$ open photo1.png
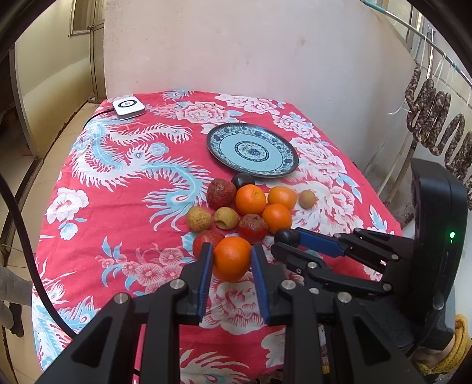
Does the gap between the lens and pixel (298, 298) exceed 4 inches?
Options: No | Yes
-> No
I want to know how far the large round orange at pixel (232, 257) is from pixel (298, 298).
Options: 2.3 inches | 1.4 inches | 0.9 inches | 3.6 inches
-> 2.3 inches
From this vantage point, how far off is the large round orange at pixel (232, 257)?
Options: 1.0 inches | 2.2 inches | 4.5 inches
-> 4.5 inches
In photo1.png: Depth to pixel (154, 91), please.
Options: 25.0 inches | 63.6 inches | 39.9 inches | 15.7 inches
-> 15.7 inches
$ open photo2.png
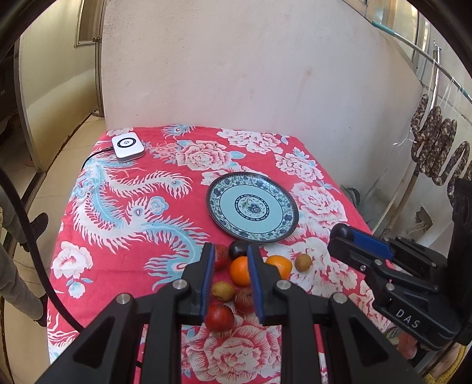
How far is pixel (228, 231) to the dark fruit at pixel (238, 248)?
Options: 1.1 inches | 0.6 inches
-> 1.1 inches
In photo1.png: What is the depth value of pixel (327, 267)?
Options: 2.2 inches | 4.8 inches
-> 4.8 inches
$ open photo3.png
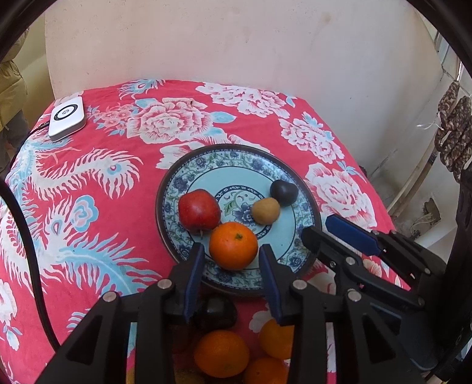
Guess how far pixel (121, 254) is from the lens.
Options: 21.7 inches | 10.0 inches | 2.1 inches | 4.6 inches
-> 4.6 inches
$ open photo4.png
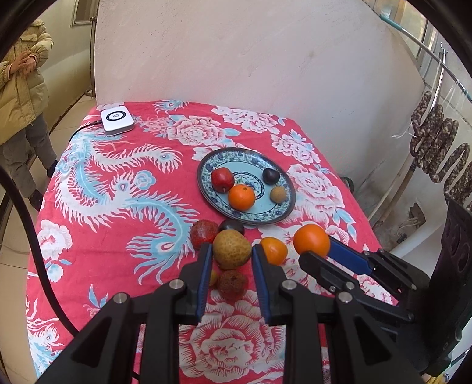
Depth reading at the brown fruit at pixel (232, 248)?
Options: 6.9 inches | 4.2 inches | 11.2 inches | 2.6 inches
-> 4.2 inches
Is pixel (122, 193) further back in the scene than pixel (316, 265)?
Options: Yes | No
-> Yes
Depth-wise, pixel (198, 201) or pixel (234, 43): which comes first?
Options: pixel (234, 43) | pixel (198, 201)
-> pixel (198, 201)
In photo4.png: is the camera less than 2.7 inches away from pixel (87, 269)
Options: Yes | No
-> No
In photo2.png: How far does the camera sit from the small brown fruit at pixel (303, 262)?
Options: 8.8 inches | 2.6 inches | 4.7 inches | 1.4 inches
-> 8.8 inches
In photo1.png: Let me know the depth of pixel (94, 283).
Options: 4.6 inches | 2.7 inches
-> 4.6 inches
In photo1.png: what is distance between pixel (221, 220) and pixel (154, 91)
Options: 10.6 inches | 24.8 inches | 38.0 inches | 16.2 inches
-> 16.2 inches
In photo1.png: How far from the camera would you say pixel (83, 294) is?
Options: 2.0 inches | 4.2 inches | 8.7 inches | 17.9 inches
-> 4.2 inches
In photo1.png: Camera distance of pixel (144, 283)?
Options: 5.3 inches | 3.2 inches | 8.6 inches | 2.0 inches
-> 5.3 inches
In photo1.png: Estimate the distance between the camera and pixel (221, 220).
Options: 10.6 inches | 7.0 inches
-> 7.0 inches
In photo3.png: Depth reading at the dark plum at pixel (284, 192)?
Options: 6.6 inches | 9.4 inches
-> 6.6 inches
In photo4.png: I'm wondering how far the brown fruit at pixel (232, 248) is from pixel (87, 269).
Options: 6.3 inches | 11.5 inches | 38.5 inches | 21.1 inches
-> 6.3 inches
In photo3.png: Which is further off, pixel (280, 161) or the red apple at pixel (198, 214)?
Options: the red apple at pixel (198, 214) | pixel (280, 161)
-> pixel (280, 161)
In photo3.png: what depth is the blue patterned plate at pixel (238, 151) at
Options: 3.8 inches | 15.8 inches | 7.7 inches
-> 7.7 inches
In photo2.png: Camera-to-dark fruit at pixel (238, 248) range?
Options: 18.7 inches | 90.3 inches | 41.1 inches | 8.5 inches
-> 8.5 inches
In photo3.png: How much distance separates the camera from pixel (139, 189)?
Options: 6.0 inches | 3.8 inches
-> 6.0 inches
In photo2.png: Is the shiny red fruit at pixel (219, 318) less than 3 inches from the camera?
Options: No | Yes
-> No
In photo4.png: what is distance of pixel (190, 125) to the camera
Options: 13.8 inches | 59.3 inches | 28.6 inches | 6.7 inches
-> 13.8 inches
